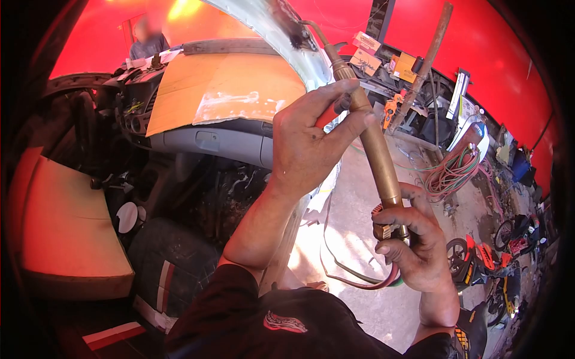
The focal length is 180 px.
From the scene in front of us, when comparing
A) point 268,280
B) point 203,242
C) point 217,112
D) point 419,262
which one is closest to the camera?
point 419,262

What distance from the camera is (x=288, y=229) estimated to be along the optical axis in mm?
971

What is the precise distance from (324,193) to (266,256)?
3.660 ft

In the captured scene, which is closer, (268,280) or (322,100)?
(322,100)

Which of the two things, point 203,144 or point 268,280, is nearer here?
point 203,144

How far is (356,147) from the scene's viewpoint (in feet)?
7.49

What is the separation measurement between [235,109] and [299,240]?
1.32 meters

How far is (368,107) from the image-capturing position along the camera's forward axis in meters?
0.17

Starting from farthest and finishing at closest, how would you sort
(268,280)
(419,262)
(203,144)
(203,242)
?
(268,280) > (203,242) > (203,144) > (419,262)

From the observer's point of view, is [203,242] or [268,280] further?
[268,280]

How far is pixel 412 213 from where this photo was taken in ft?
0.50

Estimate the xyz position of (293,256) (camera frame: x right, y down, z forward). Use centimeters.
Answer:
(7.2, 57.9, 145.4)

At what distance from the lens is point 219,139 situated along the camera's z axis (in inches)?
22.63

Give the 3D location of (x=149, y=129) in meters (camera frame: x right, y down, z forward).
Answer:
(-0.426, -0.182, 0.437)

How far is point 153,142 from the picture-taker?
1.924 feet

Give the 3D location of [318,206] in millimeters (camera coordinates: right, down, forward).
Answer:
(284, 162, 1530)

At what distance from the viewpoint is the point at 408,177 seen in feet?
7.08

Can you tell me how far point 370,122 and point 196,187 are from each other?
932mm

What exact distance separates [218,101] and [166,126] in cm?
17.1

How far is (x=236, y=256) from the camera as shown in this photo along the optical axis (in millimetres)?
303

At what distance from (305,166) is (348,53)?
2854mm

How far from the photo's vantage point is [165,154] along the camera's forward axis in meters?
0.80

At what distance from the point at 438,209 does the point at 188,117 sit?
286.4cm
